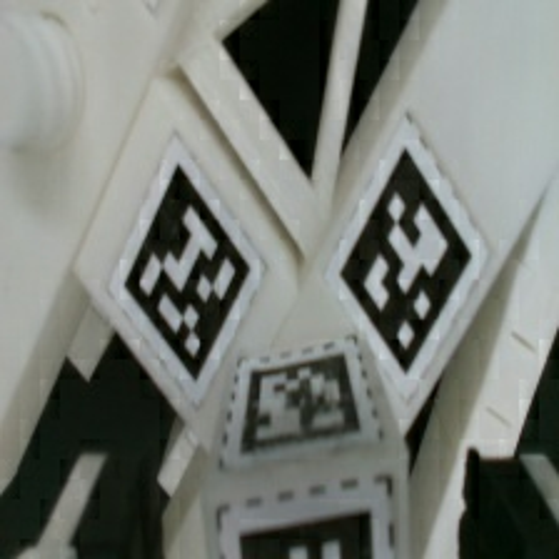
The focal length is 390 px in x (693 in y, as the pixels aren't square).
The surface at (153,415) or the surface at (398,270): which one is nearer the camera?
Answer:
surface at (398,270)
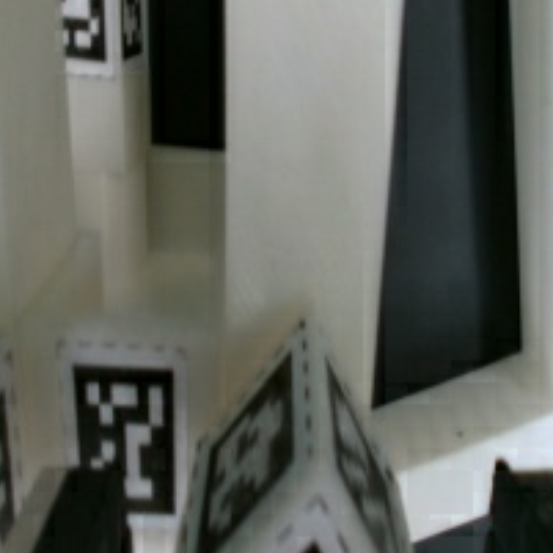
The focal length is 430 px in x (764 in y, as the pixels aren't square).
The surface at (535,364) or the surface at (9,218): which one is nearer the camera?
Answer:
surface at (9,218)
